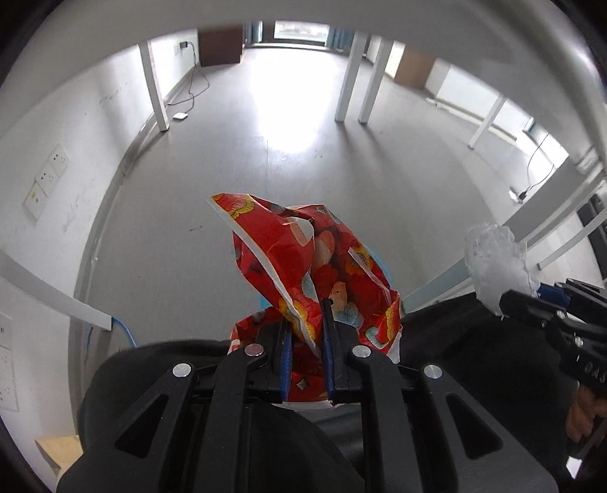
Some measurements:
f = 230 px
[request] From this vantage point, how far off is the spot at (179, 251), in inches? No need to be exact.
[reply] It's roughly 27 in from the lens.
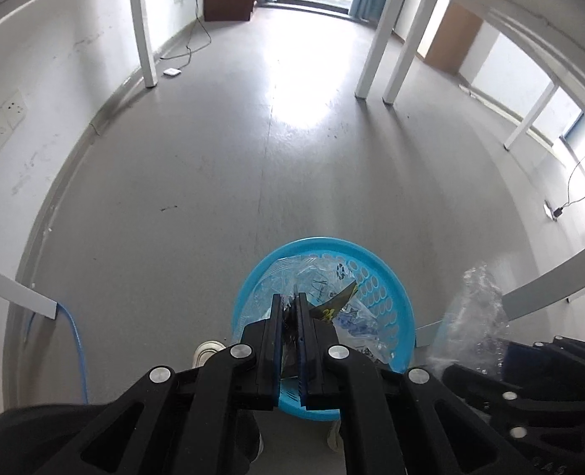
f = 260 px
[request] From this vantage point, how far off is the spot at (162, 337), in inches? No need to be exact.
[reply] It's roughly 19 in from the lens.
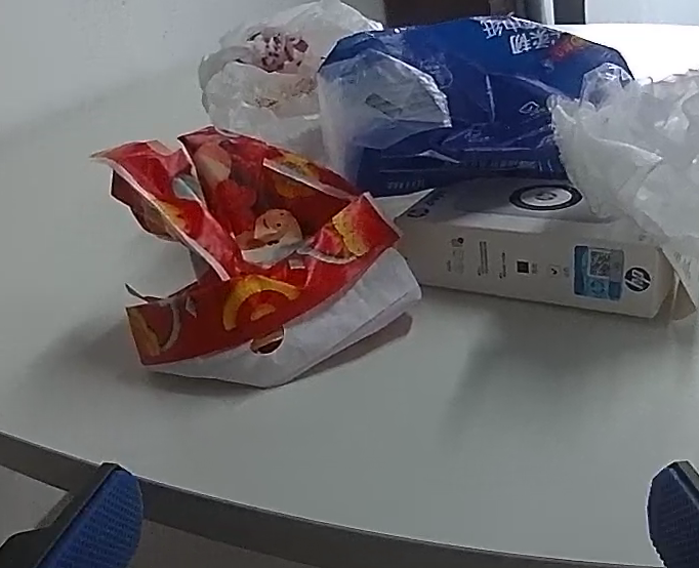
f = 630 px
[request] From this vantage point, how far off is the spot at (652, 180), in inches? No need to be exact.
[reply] It's roughly 8 in from the lens.
